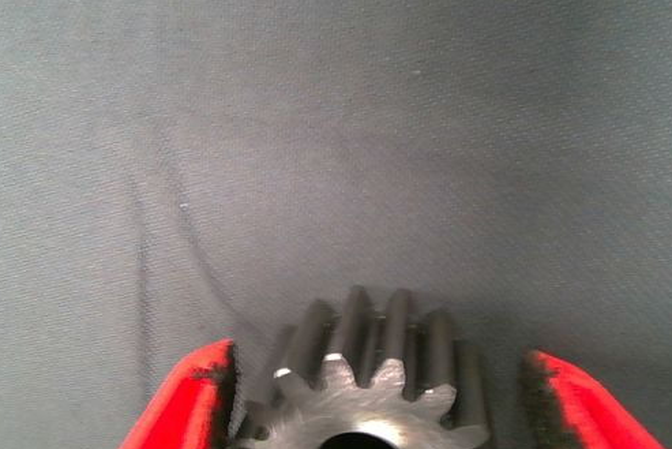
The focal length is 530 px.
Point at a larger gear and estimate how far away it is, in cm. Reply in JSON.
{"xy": [367, 430], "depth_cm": 7.8}
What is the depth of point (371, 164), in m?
0.09
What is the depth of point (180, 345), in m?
0.11
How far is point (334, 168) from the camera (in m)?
0.10
